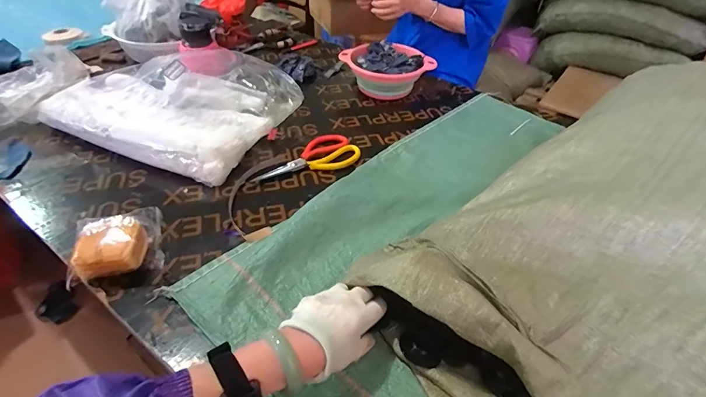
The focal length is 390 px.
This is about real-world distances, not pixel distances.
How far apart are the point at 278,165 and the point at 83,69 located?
615 mm

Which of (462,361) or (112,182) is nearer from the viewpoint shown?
(462,361)

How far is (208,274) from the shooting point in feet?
1.732

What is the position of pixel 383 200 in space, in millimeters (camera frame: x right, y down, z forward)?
(49, 3, 636)

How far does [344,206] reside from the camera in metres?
0.609

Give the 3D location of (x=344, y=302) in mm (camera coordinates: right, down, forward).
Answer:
(-9, 112, 419)

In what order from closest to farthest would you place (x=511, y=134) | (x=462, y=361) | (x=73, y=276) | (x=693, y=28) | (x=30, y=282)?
(x=462, y=361)
(x=73, y=276)
(x=511, y=134)
(x=30, y=282)
(x=693, y=28)

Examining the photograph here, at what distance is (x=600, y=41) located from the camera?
2.128 m

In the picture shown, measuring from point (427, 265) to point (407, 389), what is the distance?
14.2 cm

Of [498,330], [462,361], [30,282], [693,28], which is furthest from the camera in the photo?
[693,28]

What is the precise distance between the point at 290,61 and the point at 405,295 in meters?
0.779

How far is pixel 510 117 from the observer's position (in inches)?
34.42

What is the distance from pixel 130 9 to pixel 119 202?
0.592 m

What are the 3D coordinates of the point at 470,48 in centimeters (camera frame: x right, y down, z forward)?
(35.4, -45.0, 116.1)

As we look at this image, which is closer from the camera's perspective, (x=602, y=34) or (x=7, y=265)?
(x=7, y=265)

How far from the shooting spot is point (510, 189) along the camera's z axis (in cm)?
57.7

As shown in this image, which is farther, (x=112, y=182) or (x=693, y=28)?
(x=693, y=28)

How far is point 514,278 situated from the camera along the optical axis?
43.0cm

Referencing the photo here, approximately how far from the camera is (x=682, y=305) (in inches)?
15.81

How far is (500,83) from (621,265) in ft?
6.409

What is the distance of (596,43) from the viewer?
83.82 inches

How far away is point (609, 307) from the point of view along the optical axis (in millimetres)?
419

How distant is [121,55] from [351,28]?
88.6cm
